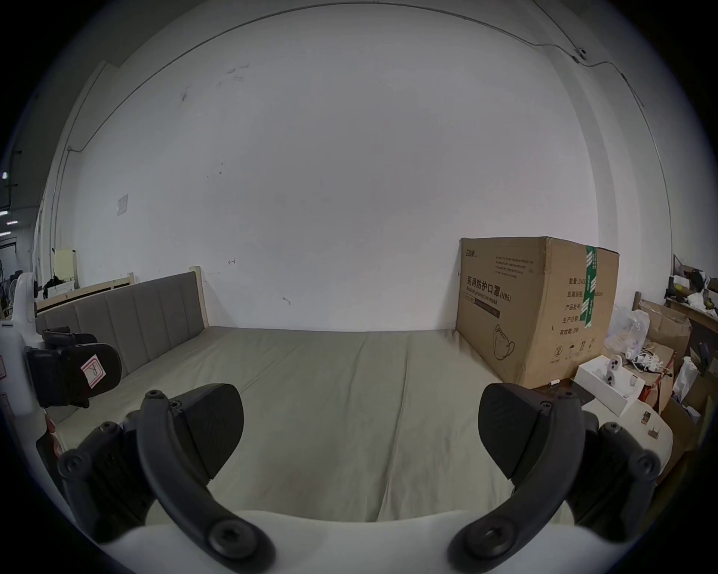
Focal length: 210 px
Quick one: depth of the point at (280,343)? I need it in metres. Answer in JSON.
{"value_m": 0.959}
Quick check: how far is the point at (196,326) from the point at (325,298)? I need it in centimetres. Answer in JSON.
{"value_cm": 82.9}
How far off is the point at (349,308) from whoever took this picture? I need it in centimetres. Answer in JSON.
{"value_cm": 111.5}
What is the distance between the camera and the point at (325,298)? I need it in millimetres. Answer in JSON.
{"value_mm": 1110}
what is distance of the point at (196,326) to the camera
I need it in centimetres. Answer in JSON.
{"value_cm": 102.2}
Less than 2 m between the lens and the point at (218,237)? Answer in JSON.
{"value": true}
